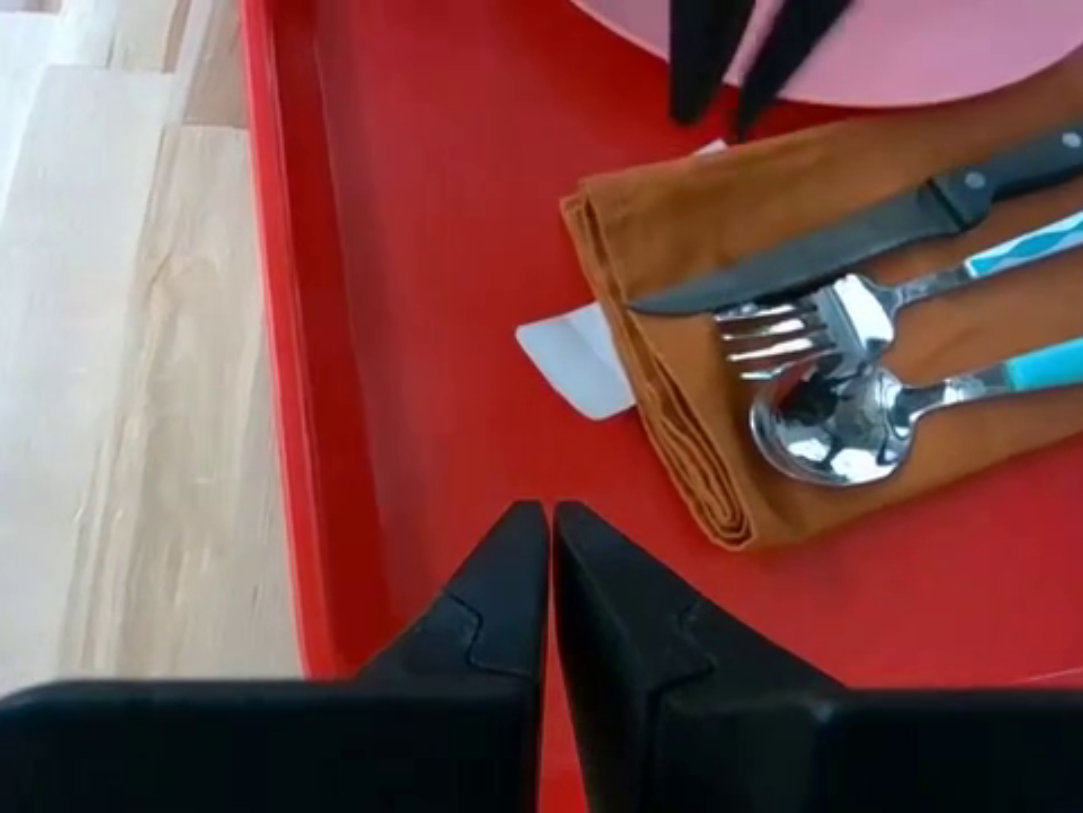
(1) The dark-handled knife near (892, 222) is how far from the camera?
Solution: 23.2 cm
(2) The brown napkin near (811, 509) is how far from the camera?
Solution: 20.7 cm
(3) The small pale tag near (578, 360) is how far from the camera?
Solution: 22.4 cm
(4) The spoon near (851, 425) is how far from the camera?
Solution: 21.1 cm
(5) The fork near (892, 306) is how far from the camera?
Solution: 22.7 cm
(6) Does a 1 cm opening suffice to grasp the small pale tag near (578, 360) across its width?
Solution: no
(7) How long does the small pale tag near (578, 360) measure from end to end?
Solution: 3.4 cm
